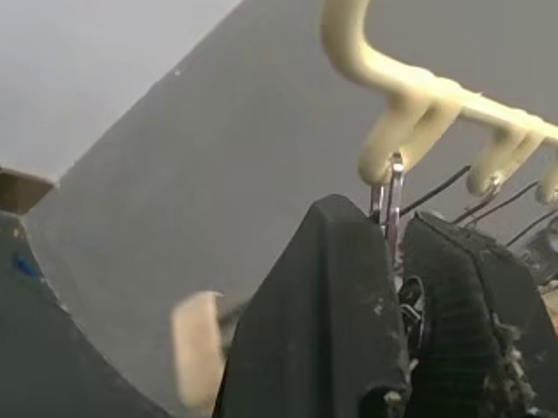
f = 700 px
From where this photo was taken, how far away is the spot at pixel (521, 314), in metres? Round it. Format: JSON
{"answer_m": 0.07}
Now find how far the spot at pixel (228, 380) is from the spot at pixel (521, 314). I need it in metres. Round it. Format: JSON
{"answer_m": 0.03}
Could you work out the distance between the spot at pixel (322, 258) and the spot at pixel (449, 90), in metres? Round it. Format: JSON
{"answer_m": 0.03}
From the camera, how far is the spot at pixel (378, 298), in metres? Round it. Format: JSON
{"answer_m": 0.07}
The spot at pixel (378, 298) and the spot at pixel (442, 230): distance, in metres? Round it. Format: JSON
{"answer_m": 0.02}
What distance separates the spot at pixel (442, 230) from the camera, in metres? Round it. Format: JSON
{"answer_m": 0.08}
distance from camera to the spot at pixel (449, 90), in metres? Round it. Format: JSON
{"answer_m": 0.09}
